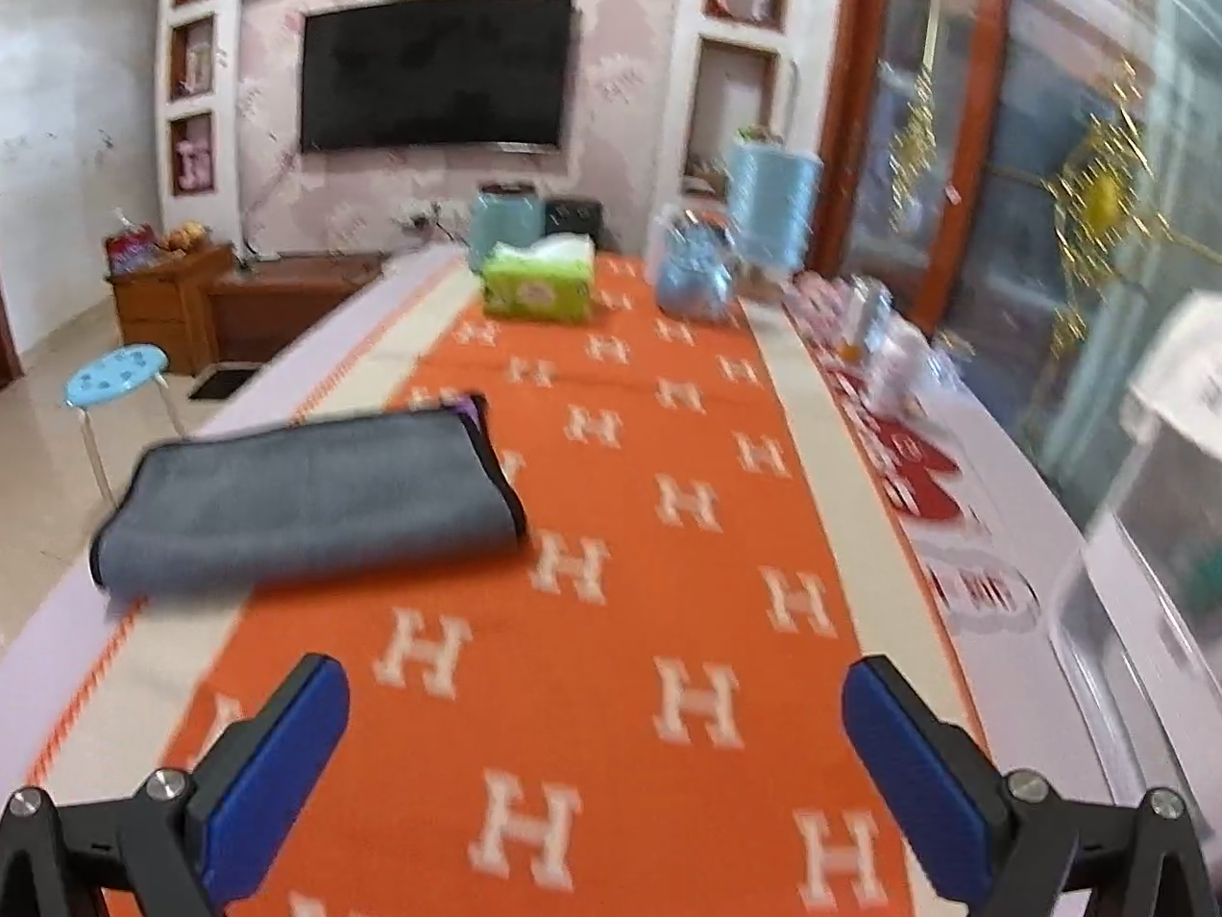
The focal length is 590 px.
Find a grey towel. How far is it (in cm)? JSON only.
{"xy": [398, 486], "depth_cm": 39.0}
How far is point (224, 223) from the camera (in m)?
2.063
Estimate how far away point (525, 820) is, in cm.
23.3
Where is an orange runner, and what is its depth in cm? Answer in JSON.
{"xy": [595, 829], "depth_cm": 23.3}
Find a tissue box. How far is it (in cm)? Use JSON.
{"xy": [542, 283], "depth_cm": 68.0}
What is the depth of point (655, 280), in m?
0.779
